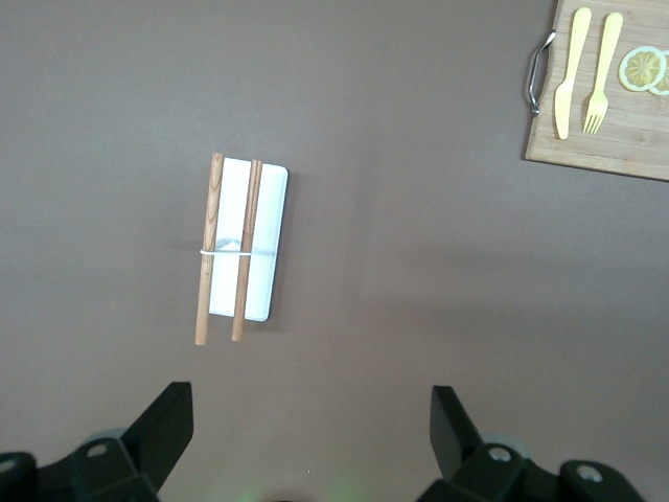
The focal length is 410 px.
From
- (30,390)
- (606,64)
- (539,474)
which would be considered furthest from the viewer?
(30,390)

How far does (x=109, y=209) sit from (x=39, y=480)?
0.595 metres

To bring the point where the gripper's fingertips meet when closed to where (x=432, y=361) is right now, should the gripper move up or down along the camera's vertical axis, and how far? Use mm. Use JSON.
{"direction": "down", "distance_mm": 106}

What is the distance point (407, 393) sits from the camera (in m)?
0.654

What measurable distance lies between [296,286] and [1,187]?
47.0cm

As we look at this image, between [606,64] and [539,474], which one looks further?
[606,64]

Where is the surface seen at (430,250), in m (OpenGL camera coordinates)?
(0.140, 0.008, -0.617)

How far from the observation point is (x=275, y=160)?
599mm

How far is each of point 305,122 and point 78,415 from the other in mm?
603

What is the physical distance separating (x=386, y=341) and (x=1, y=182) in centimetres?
63.5

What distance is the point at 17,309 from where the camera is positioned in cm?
63.8

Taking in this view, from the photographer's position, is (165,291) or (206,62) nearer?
(206,62)

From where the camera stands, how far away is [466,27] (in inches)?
22.29

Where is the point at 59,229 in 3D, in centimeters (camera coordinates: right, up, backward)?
(-42.9, 4.0, -61.8)

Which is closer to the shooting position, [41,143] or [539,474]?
[539,474]

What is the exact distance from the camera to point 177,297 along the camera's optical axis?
63.3cm

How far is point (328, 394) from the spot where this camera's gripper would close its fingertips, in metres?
0.518

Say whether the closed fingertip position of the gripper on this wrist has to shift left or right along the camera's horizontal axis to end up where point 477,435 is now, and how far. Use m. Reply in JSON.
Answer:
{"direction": "right", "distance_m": 0.050}

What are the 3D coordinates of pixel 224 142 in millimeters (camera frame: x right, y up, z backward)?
(-167, 166, -595)

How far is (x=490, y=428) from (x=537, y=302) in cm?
22.1

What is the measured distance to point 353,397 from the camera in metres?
0.656

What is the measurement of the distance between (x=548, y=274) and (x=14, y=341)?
33.58 inches

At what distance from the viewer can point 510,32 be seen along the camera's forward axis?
0.566m

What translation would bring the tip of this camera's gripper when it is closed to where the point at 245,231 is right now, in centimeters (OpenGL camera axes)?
(-10.8, 9.3, -35.6)

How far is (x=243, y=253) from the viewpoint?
1.697 ft

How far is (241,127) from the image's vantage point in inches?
23.29

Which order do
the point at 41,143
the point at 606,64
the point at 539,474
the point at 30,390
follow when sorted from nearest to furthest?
the point at 539,474 → the point at 606,64 → the point at 41,143 → the point at 30,390
